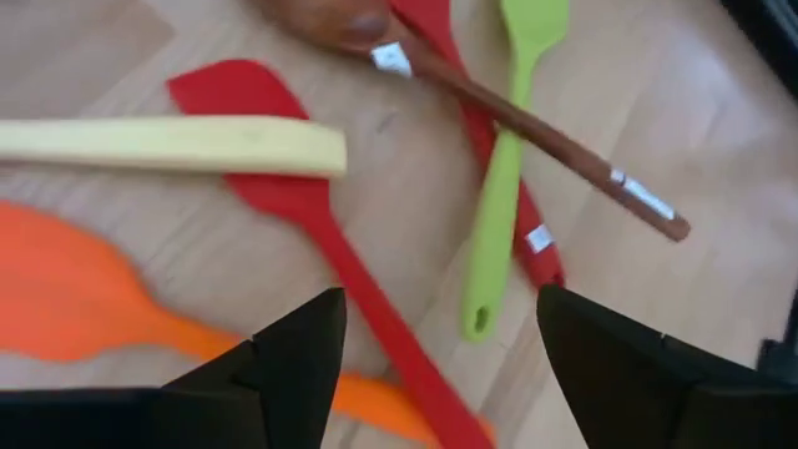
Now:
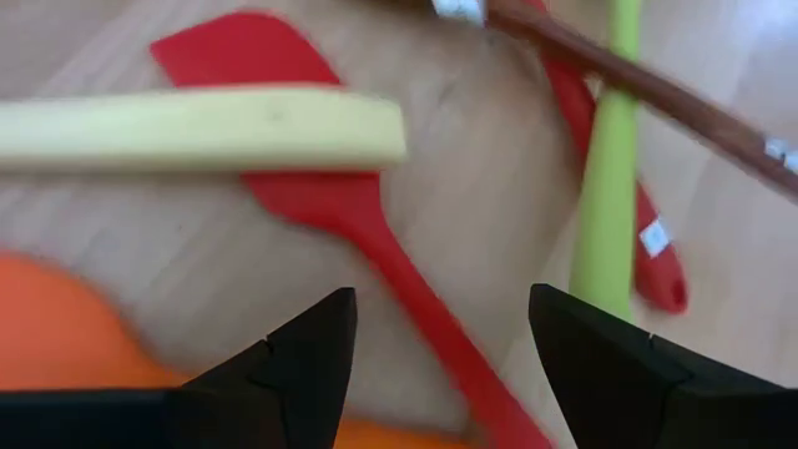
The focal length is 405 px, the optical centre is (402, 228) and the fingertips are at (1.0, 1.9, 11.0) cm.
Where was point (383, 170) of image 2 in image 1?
[331, 178]
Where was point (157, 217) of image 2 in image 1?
[163, 203]
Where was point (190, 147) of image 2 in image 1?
[190, 156]
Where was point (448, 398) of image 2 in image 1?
[370, 351]
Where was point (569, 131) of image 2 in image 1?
[475, 156]
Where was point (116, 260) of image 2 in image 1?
[133, 233]
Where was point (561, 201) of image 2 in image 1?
[469, 208]
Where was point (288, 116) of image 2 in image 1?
[262, 138]
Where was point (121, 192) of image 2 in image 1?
[137, 184]
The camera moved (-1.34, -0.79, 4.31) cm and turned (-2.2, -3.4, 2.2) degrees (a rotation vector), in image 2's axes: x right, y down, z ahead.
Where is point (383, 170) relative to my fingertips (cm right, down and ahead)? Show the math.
Match in image 1: (331, 178)
Lens distortion: small
Without the rotation = (331, 178) rotated by (2.2, 3.4, -2.2) degrees = (353, 165)
Parallax in x = 353 − 383 = -30 px
Pixels from centre = 353 − 402 = -49 px
Depth = (focal length × move right − pixels from centre × move ahead) ÷ parallax = (405 × (-1.34) − (-49) × 4.31) ÷ (-30) = (-542.7 − (-211.19)) ÷ (-30) = -331.51 ÷ (-30) = 11.1 cm
Right of the camera = (x − centre x) × depth ÷ focal length = (383 − 402) × 11.1 ÷ 405 = -0.5 cm
Down from the camera = (y − centre y) × depth ÷ focal length = (170 − 228) × 11.1 ÷ 405 = -1.6 cm
Offset = (right, down, depth) − fingertips = (-0.5, -1.6, 11.1) − (1.0, 1.9, 11.0) = (-1.5, -3.5, 0.1) cm
Would the fingertips close on that exact spot? no
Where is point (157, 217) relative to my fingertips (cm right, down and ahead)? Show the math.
Match in image 1: (163, 203)
Lens distortion: small
Without the rotation = (163, 203) rotated by (2.2, 3.4, -2.2) degrees = (193, 197)
Parallax in x = 193 − 157 = 36 px
Pixels from centre = 193 − 402 = -209 px
Depth = (focal length × move right − pixels from centre × move ahead) ÷ parallax = (405 × (-1.34) − (-209) × 4.31) ÷ 36 = (-542.7 − (-900.79)) ÷ 36 = 358.09 ÷ 36 = 9.9 cm
Right of the camera = (x − centre x) × depth ÷ focal length = (157 − 402) × 9.9 ÷ 405 = -6.0 cm
Down from the camera = (y − centre y) × depth ÷ focal length = (217 − 228) × 9.9 ÷ 405 = -0.3 cm
Offset = (right, down, depth) − fingertips = (-6.0, -0.3, 9.9) − (1.0, 1.9, 11.0) = (-7.0, -2.2, -1.1) cm
Would the fingertips close on that exact spot? no
